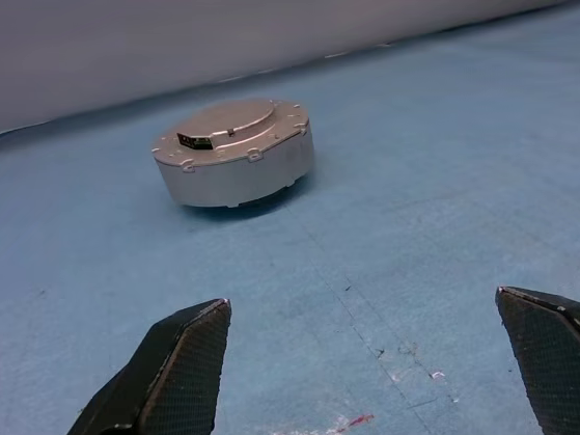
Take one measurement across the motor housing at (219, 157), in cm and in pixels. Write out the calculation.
True size: about 9.7 cm
Opposite edges: (163, 176), (310, 127)
Apparent size = sqrt((310 - 163)^2 + (176 - 127)^2) = 155 px
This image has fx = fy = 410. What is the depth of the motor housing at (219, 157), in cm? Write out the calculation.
Depth = focal length * true size / apparent size = 410 * 9.7 / 155 = 25.7 cm
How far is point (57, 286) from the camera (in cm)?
23.3
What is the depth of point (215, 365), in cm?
9.4
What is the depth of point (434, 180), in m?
0.267
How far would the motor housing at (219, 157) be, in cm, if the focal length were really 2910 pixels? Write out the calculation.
Depth = focal length * true size / apparent size = 2910 * 9.7 / 155 = 182.1 cm
